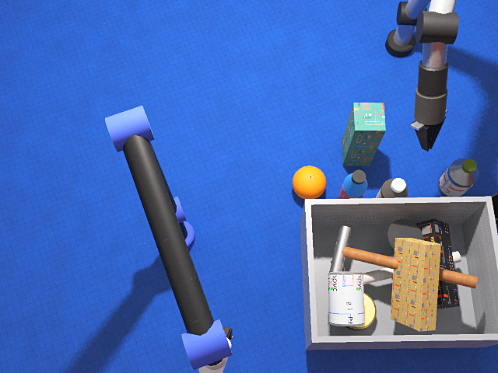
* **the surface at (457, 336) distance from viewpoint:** 1.15 metres.
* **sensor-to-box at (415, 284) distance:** 1.19 metres.
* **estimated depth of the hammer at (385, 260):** 1.25 metres.
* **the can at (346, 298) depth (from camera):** 1.20 metres.
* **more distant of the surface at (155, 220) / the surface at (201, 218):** The surface at (201, 218).
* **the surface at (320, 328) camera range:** 1.32 metres.
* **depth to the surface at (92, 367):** 1.31 metres.
